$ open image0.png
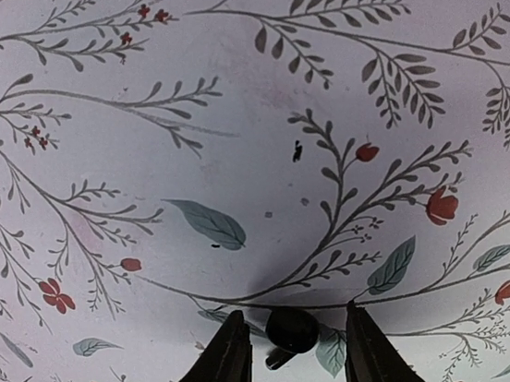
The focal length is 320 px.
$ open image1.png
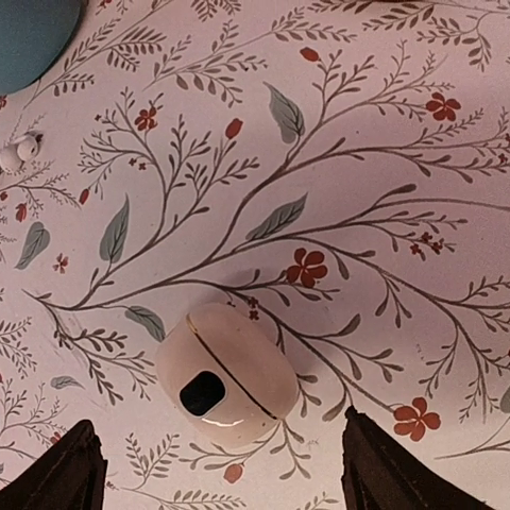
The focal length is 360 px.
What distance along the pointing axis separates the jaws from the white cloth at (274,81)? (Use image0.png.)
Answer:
2.5 centimeters
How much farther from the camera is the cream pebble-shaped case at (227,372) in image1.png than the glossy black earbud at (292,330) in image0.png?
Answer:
2.5 centimeters
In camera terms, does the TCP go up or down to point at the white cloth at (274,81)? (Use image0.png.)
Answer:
up
